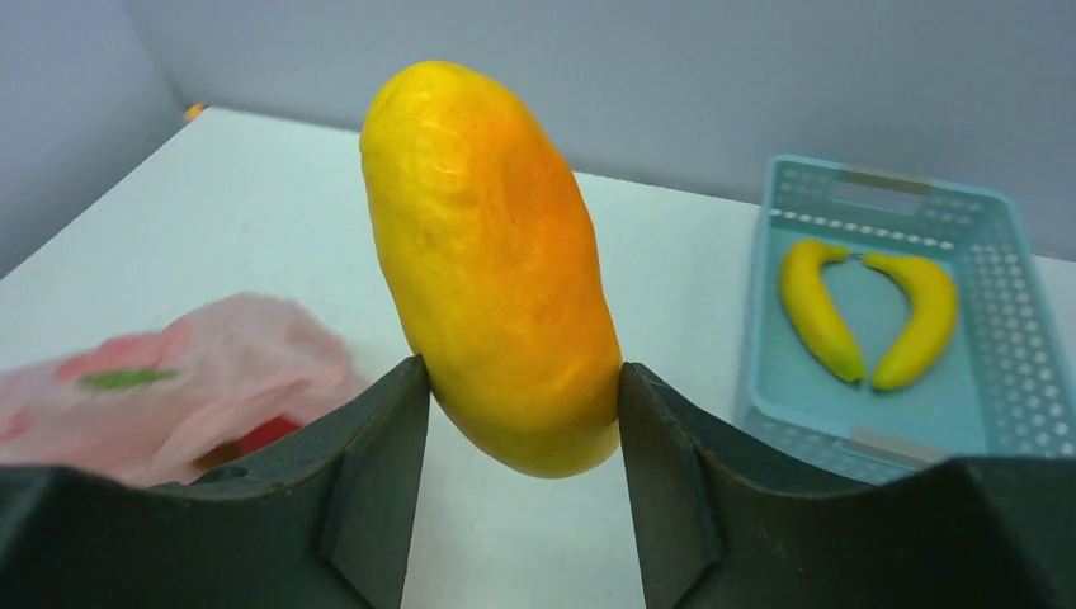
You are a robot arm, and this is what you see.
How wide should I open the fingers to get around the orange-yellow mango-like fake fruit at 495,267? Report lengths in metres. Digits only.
0.051
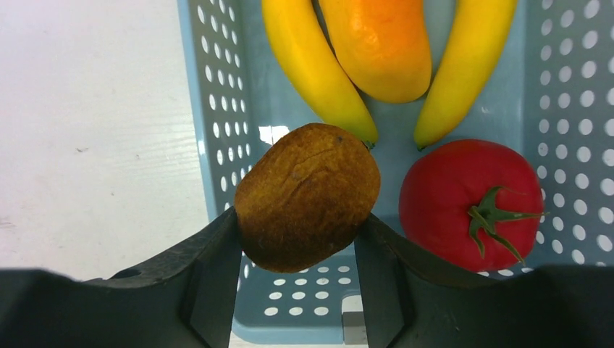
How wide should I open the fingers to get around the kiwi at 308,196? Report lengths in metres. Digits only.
0.063
